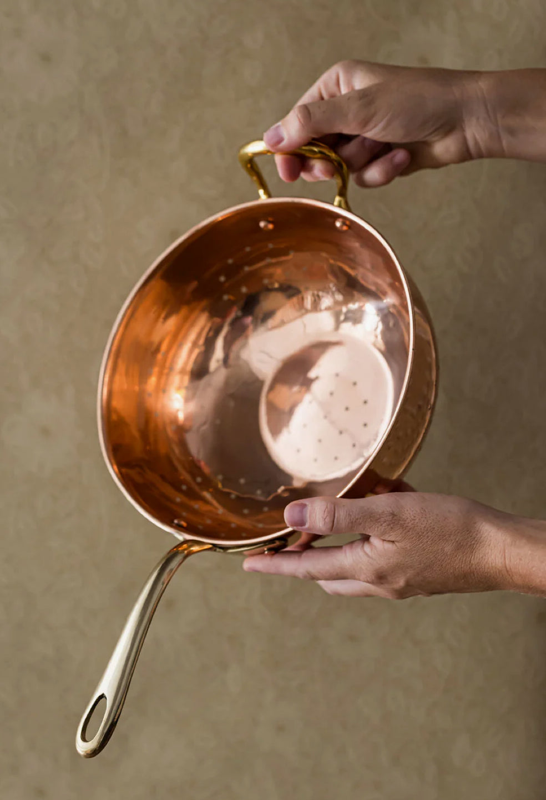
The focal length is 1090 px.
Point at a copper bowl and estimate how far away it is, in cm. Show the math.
Location: (258, 381)
Edges: (76, 741), (344, 165)
Size in the image = √((344 − 76)² + (741 − 165)²) = 635 px
True size ≈ 43.9 cm
Depth = focal length × true size / size in the image = 1090 × 43.9 / 635 = 75.4 cm
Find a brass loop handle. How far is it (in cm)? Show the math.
Location: (303, 151)
Edges: (239, 156), (348, 175)
Size in the image = √((348 − 239)² + (175 − 156)²) = 111 px
True size ≈ 7.0 cm
Depth = focal length × true size / size in the image = 1090 × 7.0 / 111 = 68.7 cm
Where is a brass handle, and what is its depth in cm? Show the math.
Location: (130, 650)
Edges: (81, 754), (181, 541)
Size in the image = √((181 − 81)² + (754 − 541)²) = 235 px
True size ≈ 12.7 cm
Depth = focal length × true size / size in the image = 1090 × 12.7 / 235 = 58.9 cm
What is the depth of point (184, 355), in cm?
76.8
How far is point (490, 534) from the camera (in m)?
0.615
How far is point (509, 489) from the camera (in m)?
0.811
